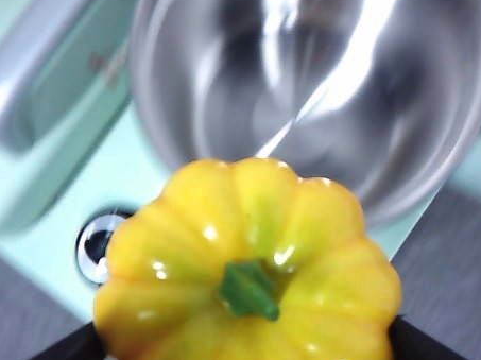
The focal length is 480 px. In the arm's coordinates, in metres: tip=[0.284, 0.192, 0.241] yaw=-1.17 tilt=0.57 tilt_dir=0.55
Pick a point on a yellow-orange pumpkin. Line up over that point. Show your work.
Yellow-orange pumpkin: pixel (246, 307)
Going straight down, the gripper lands at: (247, 335)
Error right in the picture ≈ 0.000 m
Error up in the picture ≈ 0.006 m
Picture right, in the arm's axes = (cos(yaw), sin(yaw)) = (cos(-1.17), sin(-1.17)) = (0.390, -0.921)
Picture up, in the arm's axes = (-sin(yaw), cos(yaw)) = (0.921, 0.390)
Move = error right × picture right + error up × picture up = 0.000 × (0.390, -0.921) + 0.006 × (0.921, 0.390) = (0.006, 0.002) m
Target = tip + move = (0.284, 0.192) + (0.006, 0.002) = (0.290, 0.194) m
Distance to move = √(0.006² + 0.002²) = 0.006 m
Lined up before moving (within 0.02 m)? 0.006 < 0.02, so yes
